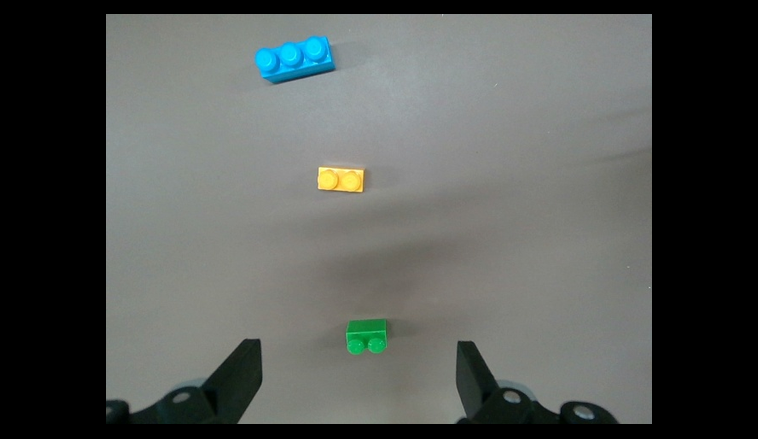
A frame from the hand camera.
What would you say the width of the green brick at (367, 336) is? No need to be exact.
6 centimeters
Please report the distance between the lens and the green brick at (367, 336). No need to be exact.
51 centimeters
